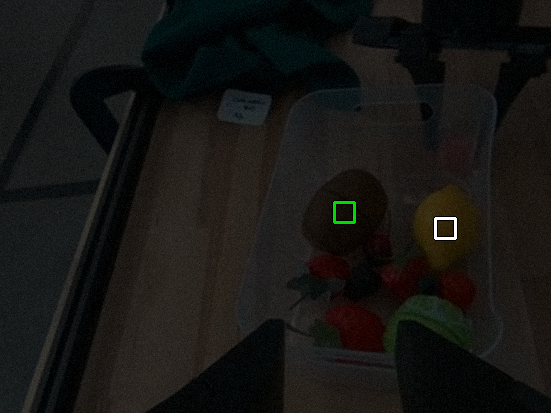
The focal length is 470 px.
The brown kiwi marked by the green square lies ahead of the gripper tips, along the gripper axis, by 8 inches.
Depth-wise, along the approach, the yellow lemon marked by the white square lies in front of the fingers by 7 inches.
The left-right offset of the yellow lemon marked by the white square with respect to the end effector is 3 inches to the right.
